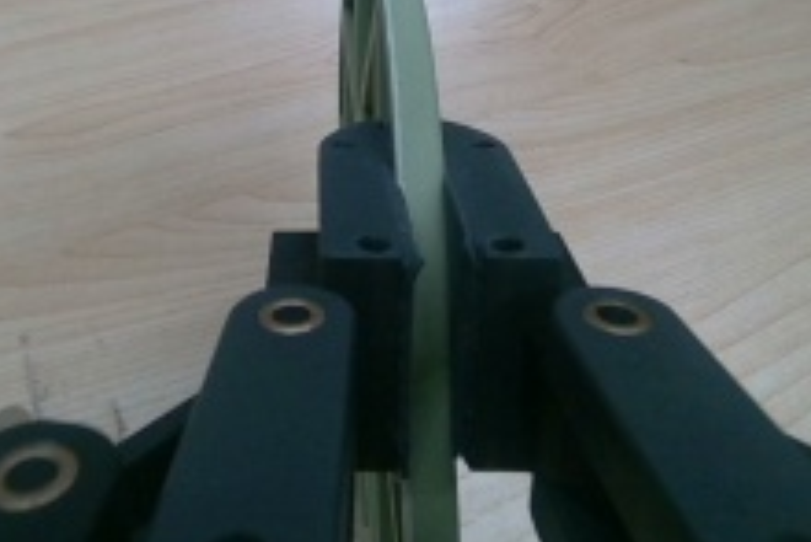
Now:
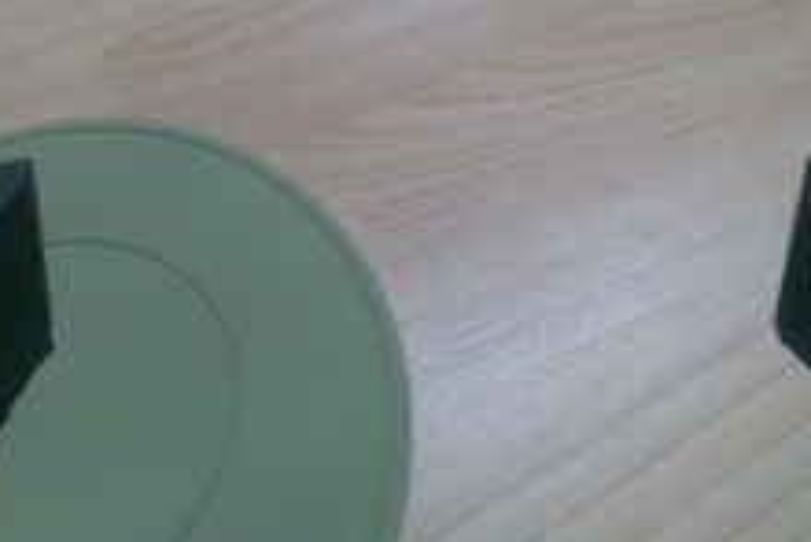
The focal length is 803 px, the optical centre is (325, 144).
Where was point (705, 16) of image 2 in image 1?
[520, 143]
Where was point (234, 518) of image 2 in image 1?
hidden
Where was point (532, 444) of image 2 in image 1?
hidden
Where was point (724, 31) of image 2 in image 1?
[533, 156]
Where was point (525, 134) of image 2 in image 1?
hidden
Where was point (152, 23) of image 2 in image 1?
[51, 112]
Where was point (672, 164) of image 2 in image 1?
hidden
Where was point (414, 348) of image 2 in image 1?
hidden
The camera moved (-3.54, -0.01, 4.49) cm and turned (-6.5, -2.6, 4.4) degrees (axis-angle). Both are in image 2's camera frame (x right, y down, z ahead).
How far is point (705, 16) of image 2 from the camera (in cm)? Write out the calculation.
Match in image 1: (520, 143)
Lens distortion: small
Without the rotation = (520, 143) rotated by (6.5, 2.6, -4.4) degrees = (557, 34)
Disparity in x = 557 - 705 = -148 px
Pixels from centre = 557 - 325 = 232 px
Depth = (focal length × move right - pixels from centre × move ahead) / disparity = (803 × (-3.54) - 232 × 4.49) / (-148) = (-2842.62 - 1041.68) / (-148) = -3884.3 / (-148) = 26.2 cm
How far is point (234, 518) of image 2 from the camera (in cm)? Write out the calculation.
Match in image 1: hidden, so can't triangulate
Estimated depth ≈ 16.5 cm
